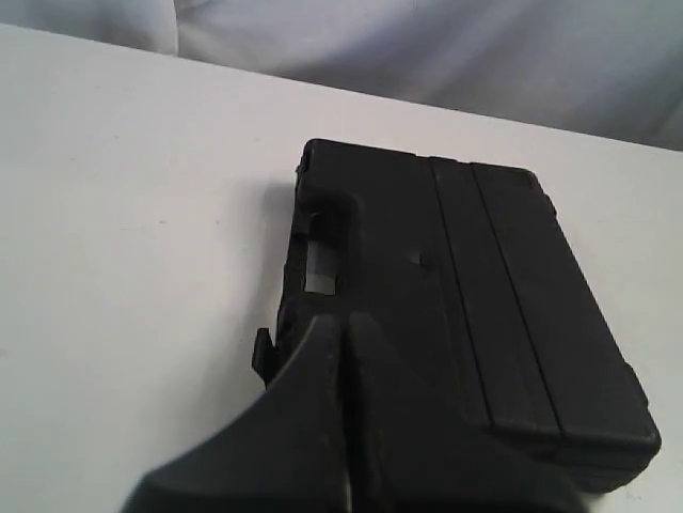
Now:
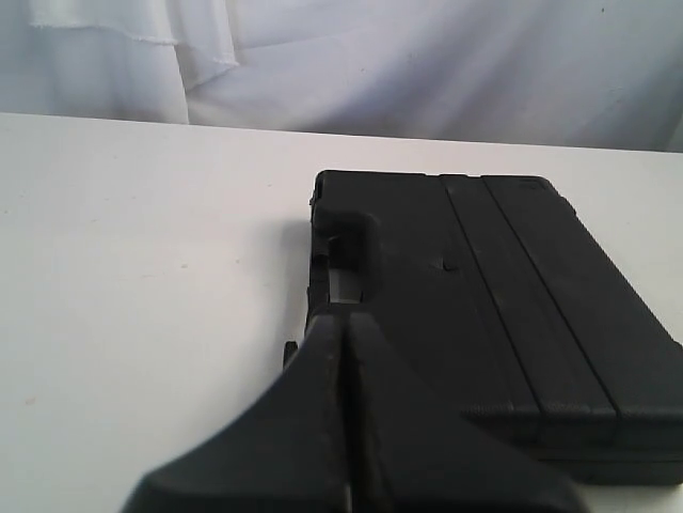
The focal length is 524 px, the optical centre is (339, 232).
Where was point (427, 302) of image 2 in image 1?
[400, 301]
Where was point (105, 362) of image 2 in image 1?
[77, 319]
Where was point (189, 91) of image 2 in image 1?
[181, 13]
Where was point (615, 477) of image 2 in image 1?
hidden
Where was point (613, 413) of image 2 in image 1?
[557, 431]
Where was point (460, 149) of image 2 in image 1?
[454, 120]
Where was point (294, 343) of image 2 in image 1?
[266, 319]
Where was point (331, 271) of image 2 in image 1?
[310, 245]
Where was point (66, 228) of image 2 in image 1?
[43, 165]
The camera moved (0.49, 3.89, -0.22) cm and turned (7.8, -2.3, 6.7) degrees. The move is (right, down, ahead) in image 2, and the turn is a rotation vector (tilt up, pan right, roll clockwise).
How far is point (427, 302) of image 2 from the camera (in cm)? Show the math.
In image 1: (400, 301)
Lens distortion: small
Without the rotation = (400, 301) rotated by (-7.8, 2.3, -6.7) degrees = (436, 367)
Disparity in y = 367 - 302 = 65 px
Pixels from centre = 367 - 232 = 135 px
Depth = (focal length × move down - pixels from centre × move ahead) / disparity = (524 × 3.89 - 135 × (-0.22)) / 65 = (2038.36 - (-29.7)) / 65 = 2068.06 / 65 = 31.8 cm
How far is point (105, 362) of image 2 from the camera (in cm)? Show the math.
In image 1: (77, 319)
Lens distortion: small
Without the rotation = (77, 319) rotated by (-7.8, 2.3, -6.7) degrees = (110, 422)
Disparity in y = 422 - 362 = 60 px
Pixels from centre = 422 - 232 = 190 px
Depth = (focal length × move down - pixels from centre × move ahead) / disparity = (524 × 3.89 - 190 × (-0.22)) / 60 = (2038.36 - (-41.8)) / 60 = 2080.16 / 60 = 34.7 cm
